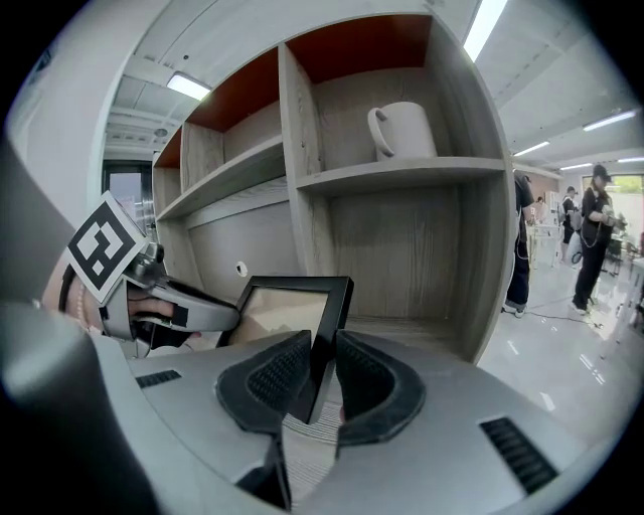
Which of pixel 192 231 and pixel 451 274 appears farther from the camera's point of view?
pixel 192 231

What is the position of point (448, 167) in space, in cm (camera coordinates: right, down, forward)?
(12.4, -8.9, 11.3)

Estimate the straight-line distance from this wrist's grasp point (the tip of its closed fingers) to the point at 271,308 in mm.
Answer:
61

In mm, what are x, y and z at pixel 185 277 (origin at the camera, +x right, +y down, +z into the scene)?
(-568, 84, 496)

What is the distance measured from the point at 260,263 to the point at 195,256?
388 mm

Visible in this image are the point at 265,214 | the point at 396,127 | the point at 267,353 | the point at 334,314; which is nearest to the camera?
the point at 267,353

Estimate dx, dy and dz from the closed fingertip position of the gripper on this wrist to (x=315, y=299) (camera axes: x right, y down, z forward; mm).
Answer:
(-1, -15, 25)

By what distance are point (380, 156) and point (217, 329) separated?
281mm

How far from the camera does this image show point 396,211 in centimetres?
25.7

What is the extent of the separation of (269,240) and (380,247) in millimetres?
267

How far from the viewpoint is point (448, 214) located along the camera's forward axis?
22.4 centimetres

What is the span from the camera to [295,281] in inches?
5.79

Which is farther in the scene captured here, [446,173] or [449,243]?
[449,243]

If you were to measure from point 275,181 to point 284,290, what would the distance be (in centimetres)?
26.0

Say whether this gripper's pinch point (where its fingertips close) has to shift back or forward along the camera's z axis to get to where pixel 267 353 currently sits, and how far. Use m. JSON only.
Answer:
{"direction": "back", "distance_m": 0.035}

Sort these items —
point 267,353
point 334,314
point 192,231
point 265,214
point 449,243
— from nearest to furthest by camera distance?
1. point 267,353
2. point 334,314
3. point 449,243
4. point 265,214
5. point 192,231

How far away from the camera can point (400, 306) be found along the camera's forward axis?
0.988 feet

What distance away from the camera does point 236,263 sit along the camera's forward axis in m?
0.44

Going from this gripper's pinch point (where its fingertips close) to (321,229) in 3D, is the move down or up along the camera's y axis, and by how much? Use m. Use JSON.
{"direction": "up", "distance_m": 0.098}

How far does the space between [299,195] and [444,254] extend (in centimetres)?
27.5

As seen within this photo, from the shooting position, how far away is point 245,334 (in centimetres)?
14.5

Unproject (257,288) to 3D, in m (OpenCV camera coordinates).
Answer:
(-0.078, 0.037, 0.168)

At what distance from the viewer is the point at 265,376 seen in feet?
0.19

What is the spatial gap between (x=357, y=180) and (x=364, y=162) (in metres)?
0.12

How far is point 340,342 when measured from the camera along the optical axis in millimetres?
100

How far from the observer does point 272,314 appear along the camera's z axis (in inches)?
5.58

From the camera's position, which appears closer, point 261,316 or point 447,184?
point 261,316
